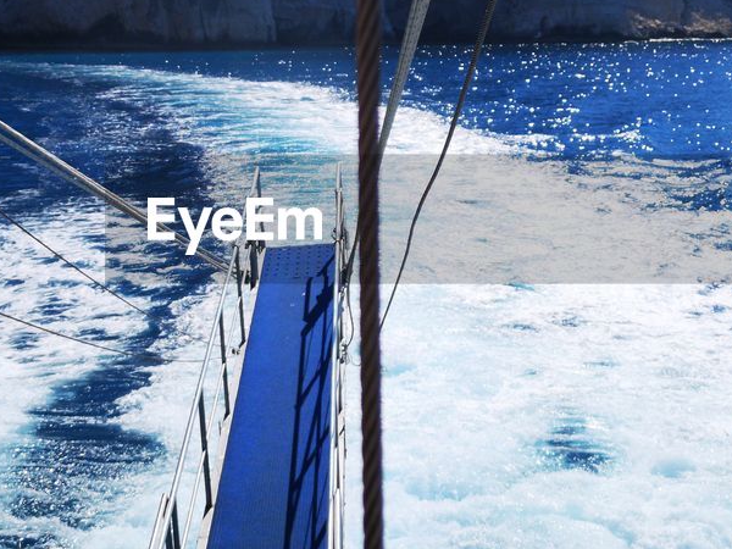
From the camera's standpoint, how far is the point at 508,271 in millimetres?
14178

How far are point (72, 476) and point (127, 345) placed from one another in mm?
2941

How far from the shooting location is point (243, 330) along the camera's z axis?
28.4 feet

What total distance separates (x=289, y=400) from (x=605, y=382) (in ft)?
15.3

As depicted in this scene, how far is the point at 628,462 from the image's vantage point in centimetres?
859

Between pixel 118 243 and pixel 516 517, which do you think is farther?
pixel 118 243

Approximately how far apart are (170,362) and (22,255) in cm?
546

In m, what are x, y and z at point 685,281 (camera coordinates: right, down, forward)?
(5.59, 0.08, 14.44)

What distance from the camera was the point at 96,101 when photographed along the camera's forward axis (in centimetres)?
3112

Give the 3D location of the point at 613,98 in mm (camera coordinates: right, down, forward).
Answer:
(13047, -9439, 42721)

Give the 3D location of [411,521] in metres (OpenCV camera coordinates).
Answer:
(0.41, 2.25, 7.62)

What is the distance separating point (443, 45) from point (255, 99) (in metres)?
44.9

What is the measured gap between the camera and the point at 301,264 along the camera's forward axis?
436 inches

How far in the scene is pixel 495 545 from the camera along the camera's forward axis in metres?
7.30

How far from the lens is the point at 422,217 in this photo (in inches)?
680

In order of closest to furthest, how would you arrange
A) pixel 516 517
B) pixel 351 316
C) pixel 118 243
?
pixel 516 517
pixel 351 316
pixel 118 243

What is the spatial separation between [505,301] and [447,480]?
5.08 m

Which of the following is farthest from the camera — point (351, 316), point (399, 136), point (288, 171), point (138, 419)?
point (399, 136)

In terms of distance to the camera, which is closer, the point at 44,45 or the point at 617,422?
the point at 617,422

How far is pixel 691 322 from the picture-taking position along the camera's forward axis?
40.9 feet

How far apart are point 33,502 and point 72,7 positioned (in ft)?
162

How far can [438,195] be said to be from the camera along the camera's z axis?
19.2m

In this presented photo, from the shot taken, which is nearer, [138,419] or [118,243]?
[138,419]
